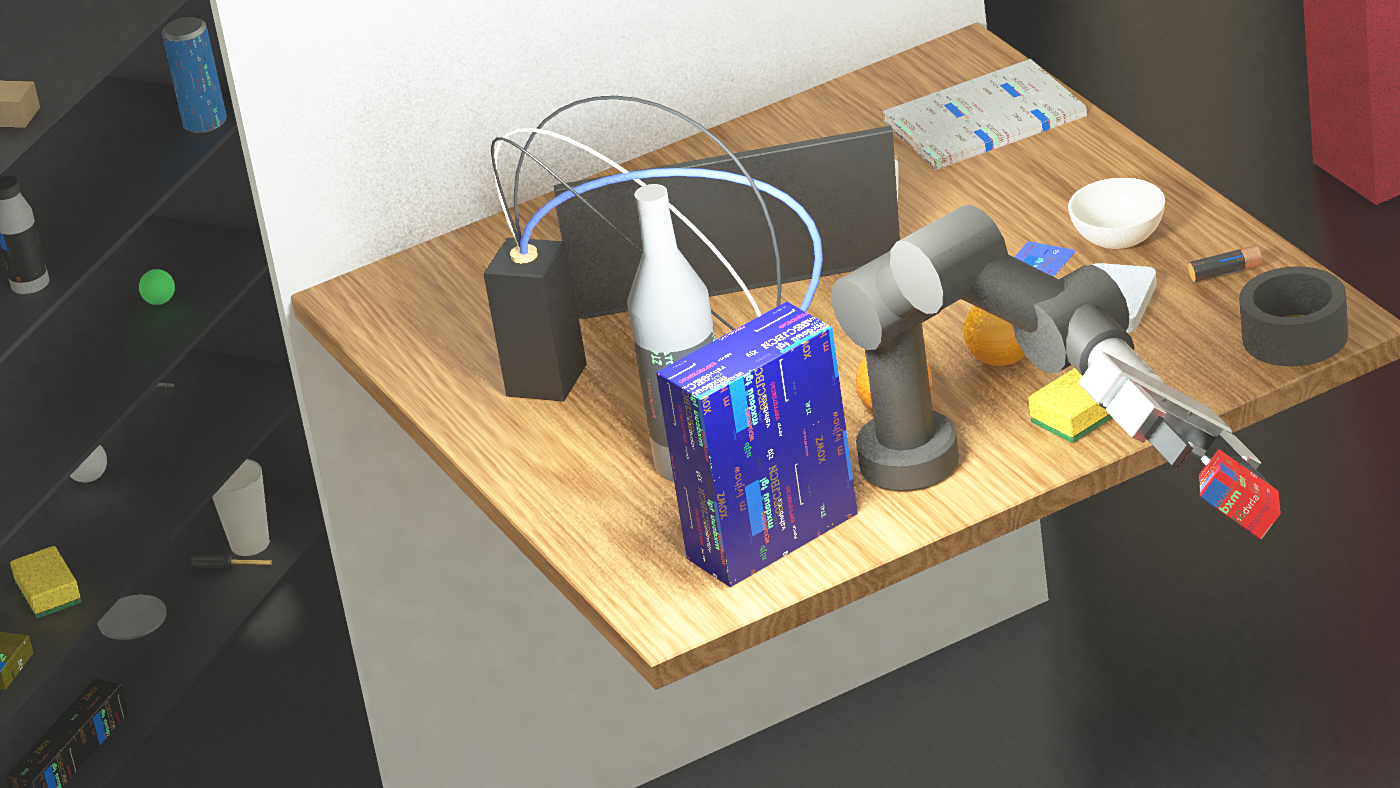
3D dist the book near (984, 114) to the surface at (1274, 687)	0.86 meters.
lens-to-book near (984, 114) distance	4.61 meters.
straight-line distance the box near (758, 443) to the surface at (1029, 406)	0.33 meters.
